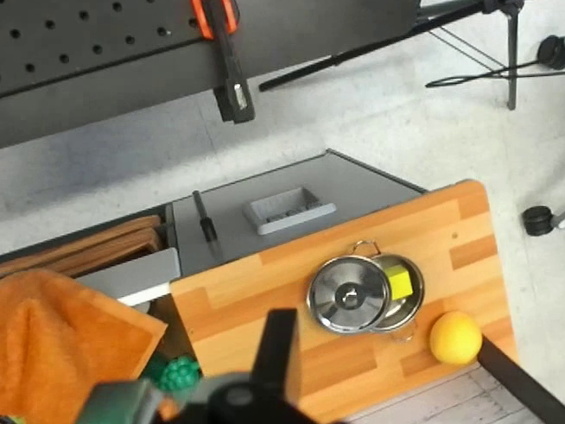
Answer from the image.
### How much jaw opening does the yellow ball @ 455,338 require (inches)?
Approx. 2.6 inches.

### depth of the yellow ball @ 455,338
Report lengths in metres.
Approx. 0.767 metres.

